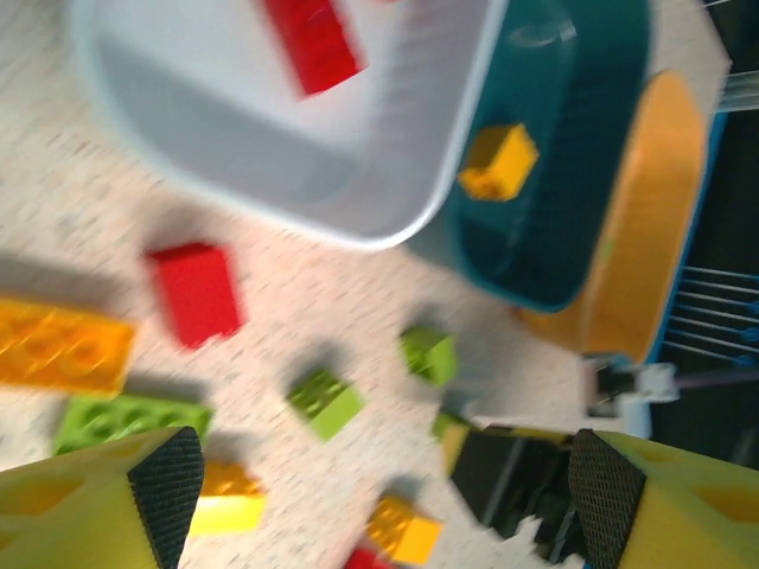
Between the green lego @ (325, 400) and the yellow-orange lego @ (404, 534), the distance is 0.130 m.
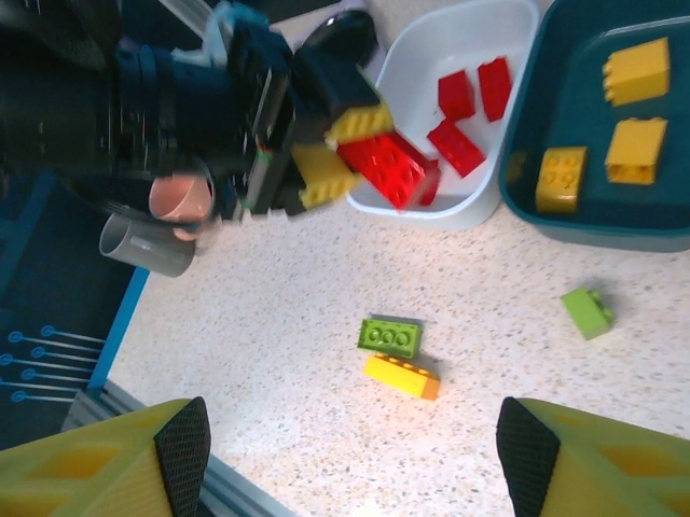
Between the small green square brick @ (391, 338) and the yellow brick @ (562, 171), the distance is 0.217 m.
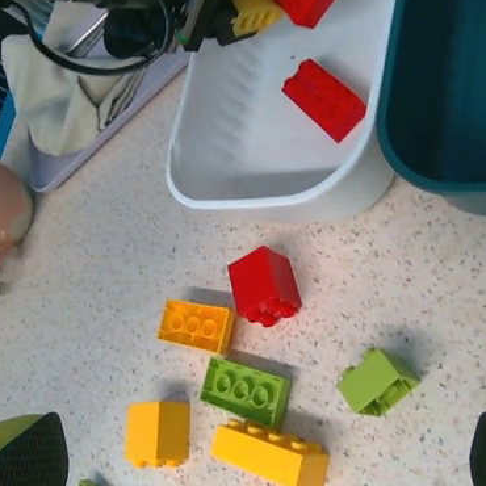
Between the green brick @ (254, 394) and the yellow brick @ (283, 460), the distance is 0.055 m.
